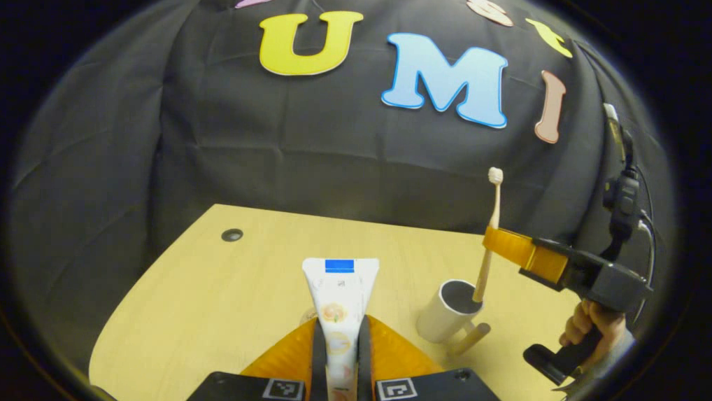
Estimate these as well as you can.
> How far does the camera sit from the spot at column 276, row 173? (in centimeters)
75.1 cm.
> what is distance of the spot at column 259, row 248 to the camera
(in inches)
20.3 in.
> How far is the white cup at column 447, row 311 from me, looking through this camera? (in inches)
11.4 in.
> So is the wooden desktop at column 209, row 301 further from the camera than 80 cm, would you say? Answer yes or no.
No.
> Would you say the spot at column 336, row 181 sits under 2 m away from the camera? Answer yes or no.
Yes.
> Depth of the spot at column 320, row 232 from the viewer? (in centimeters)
62.8 cm.
